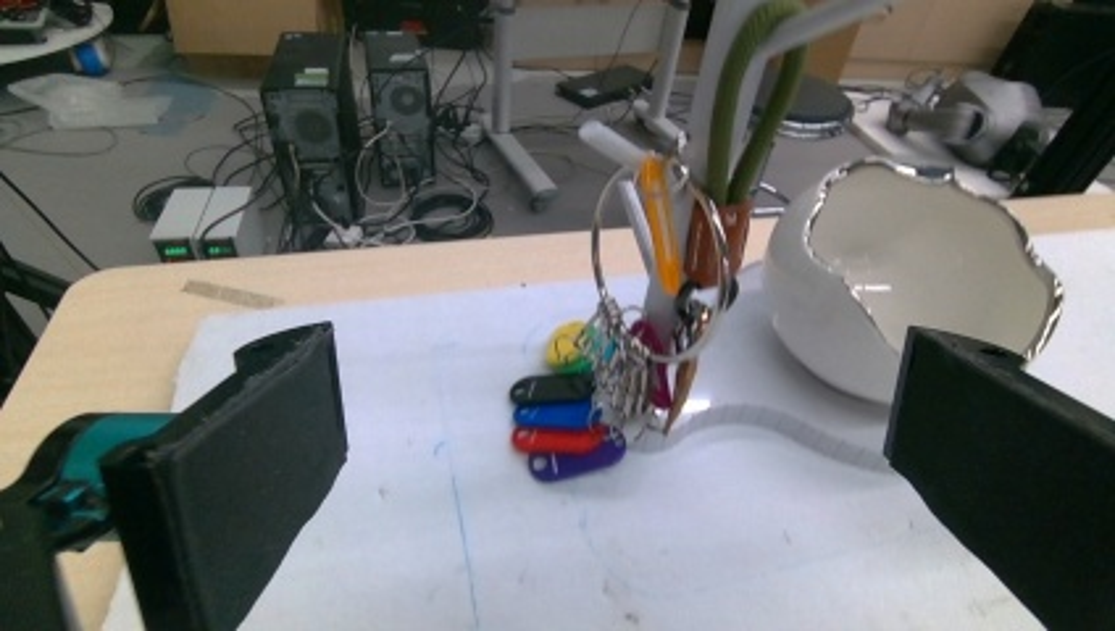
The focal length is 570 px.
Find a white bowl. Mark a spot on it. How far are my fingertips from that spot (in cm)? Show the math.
Where the fingertips would meet: at (606, 353), depth: about 11.4 cm
White bowl: at (900, 253), depth: about 33.5 cm
Forward = object depth - fingertip depth = 33.5 - 11.4 = 22.1 cm
Right of the fingertips: about 19.3 cm
Down from the fingertips: about -4.4 cm
Distance = sqrt(forward^2 + right^2 + down^2) = sqrt(22.1^2 + 19.3^2 + (-4.4)^2) = 29.7 cm
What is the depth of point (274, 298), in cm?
37.3
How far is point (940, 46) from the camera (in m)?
2.679
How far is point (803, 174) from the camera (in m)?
2.007
